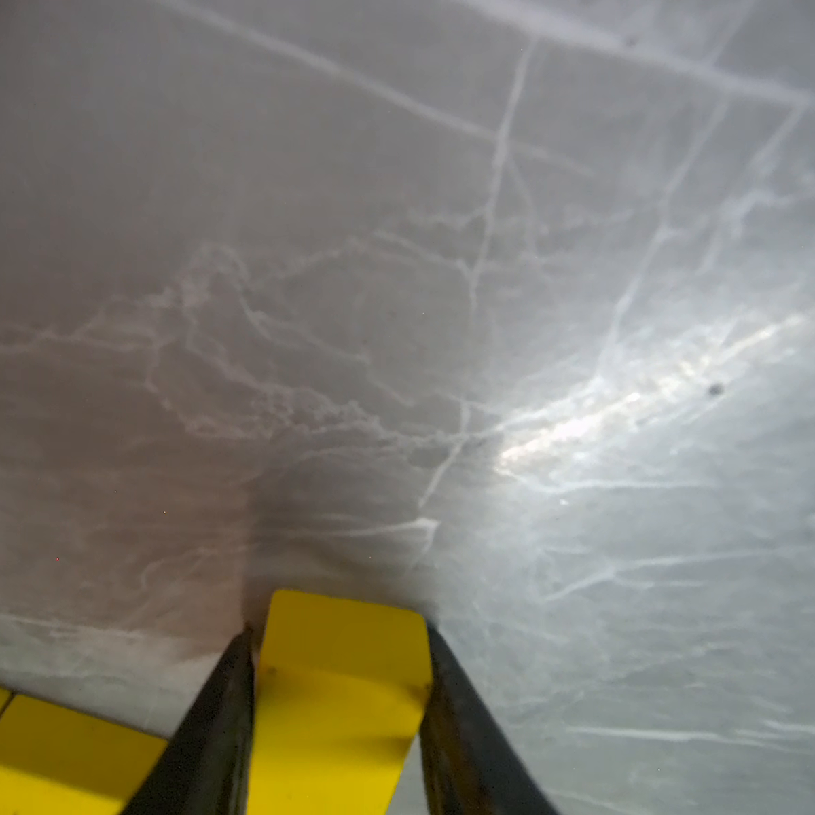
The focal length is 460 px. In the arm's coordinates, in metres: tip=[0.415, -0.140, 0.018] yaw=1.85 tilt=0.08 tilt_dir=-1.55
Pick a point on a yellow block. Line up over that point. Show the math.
Yellow block: at (337, 705)
Where the gripper would land: (340, 659)
Offset right in the image ≈ 0.000 m
Offset up in the image ≈ 0.003 m
Image right, in the arm's axes = (cos(yaw), sin(yaw)) = (cos(1.85), sin(1.85)) = (-0.276, 0.961)
Image up, in the arm's axes = (-sin(yaw), cos(yaw)) = (-0.961, -0.276)
Move = offset right × image right + offset up × image up = 0.000 × (-0.276, 0.961) + 0.003 × (-0.961, -0.276) = (-0.003, -0.001) m
Target = tip + move = (0.415, -0.140) + (-0.003, -0.001) = (0.412, -0.141) m
Length of the move = √((-0.003)² + (-0.001)²) = 0.003 m
Already lined up (within 0.02 m)? 0.003 < 0.02, so yes
